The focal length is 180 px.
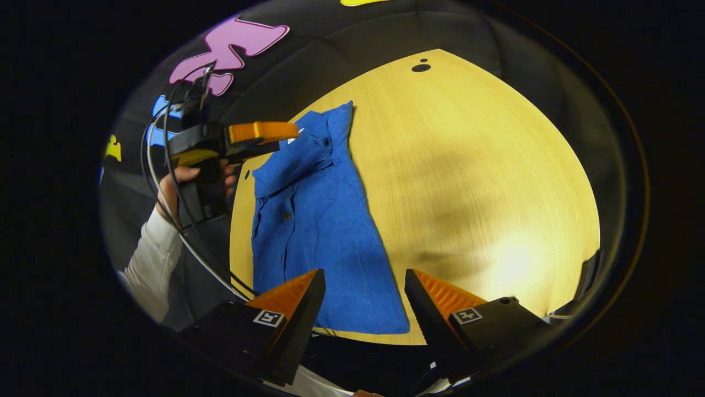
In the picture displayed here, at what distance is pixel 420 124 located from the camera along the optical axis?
0.880 ft

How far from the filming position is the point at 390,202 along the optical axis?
0.266 meters

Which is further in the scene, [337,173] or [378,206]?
[337,173]

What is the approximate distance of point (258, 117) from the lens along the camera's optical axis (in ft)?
1.750

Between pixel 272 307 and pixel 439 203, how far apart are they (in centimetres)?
22.7

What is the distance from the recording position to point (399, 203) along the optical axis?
10.09 inches

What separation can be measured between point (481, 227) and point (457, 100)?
0.847 feet

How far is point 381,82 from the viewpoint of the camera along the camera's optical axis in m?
0.366

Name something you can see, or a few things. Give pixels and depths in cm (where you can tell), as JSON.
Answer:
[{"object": "white sleeve", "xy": [148, 248]}, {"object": "garment", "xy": [319, 231], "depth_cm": 32.2}]

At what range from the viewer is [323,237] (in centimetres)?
31.2

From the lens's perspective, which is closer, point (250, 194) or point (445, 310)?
point (445, 310)

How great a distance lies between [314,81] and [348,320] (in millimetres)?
714

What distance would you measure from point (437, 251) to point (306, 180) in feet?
1.047

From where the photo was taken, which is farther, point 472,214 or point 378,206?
point 378,206

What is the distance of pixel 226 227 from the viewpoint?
3.090ft

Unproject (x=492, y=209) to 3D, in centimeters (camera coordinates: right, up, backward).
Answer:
(17.5, -1.0, -17.3)

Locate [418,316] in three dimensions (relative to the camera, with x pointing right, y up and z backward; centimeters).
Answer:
(4.4, -8.7, -9.0)

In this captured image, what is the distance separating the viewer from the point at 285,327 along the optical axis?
6.1cm
